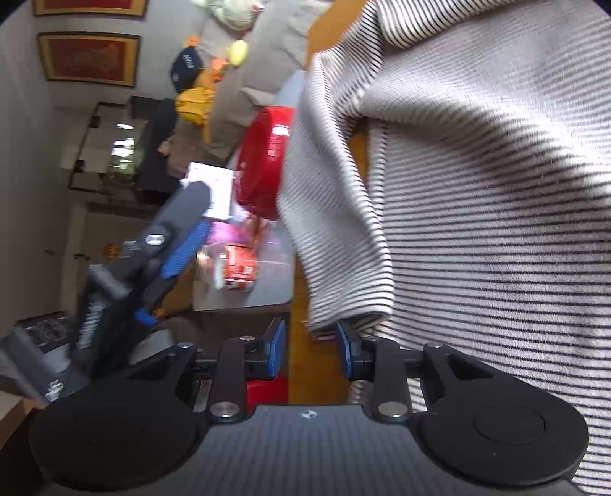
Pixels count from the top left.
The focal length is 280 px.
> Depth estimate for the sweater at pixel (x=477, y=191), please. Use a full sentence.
The camera sees the sweater at pixel (x=477, y=191) at a depth of 4.8 inches.
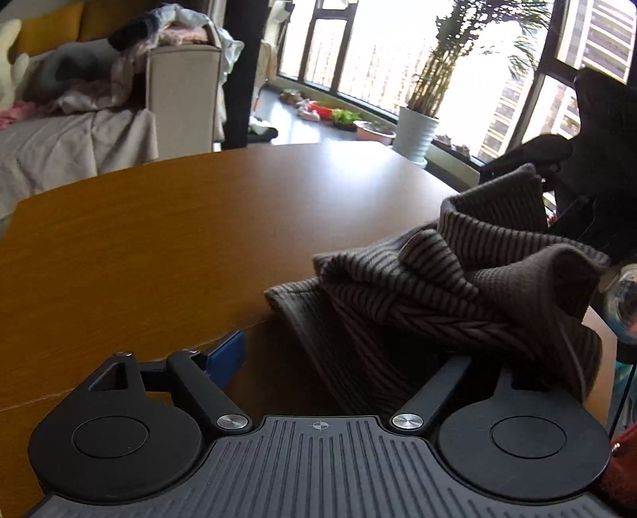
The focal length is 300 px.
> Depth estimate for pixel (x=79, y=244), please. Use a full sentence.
The camera sees pixel (x=79, y=244) at a depth of 9.7 inches.
